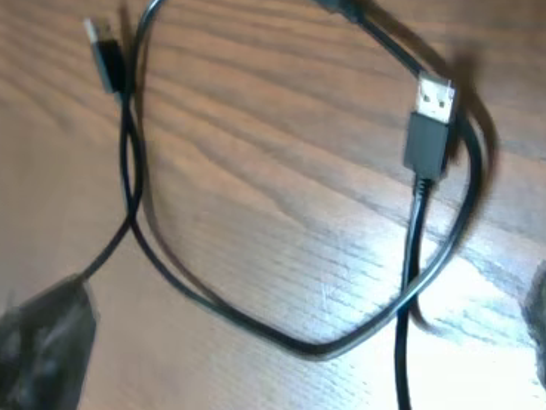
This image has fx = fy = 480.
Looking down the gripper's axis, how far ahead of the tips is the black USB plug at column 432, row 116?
Still 7.6 cm.
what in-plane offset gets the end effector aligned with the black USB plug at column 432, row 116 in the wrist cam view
Adjust 4.4 cm to the right and 1.4 cm up.
